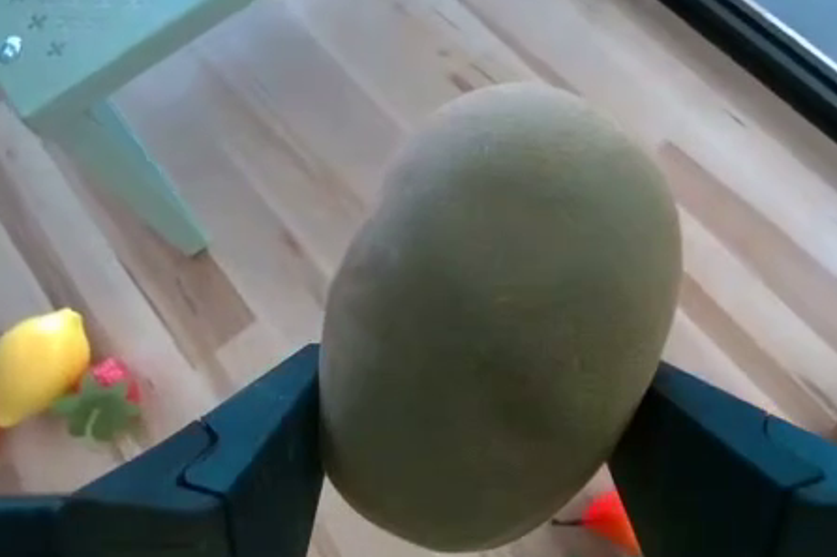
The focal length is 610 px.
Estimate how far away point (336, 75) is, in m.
0.383
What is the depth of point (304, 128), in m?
0.372
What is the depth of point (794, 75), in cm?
34.7
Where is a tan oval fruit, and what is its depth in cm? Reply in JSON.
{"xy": [505, 314], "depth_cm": 7.6}
